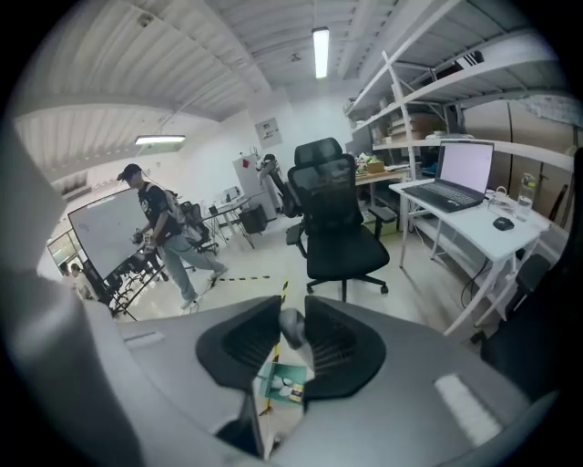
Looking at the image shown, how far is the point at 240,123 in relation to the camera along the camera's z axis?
264.3 centimetres

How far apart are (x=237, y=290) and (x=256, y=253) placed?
2.363 ft

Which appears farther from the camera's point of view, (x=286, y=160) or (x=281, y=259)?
(x=286, y=160)

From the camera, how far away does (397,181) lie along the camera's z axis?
1.60 m

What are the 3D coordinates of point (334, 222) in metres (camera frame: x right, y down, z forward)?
(0.334, -0.066, 1.087)

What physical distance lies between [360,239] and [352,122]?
2888 millimetres

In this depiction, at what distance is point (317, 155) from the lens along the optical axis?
931mm

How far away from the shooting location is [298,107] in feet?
7.73

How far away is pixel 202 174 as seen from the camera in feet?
10.68

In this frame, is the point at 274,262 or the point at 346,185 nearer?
the point at 346,185

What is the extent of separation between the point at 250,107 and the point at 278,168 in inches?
85.98

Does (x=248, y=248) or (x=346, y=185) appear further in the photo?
(x=248, y=248)

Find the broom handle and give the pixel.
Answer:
(291, 327)

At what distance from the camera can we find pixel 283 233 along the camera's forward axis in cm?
239.5

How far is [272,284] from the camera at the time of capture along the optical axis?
1403 millimetres

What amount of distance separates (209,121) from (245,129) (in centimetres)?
100.7

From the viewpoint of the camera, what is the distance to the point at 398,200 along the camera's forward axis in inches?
68.36

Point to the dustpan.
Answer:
[287,385]

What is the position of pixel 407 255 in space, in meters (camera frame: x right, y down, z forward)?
(1.145, 0.258, 1.139)
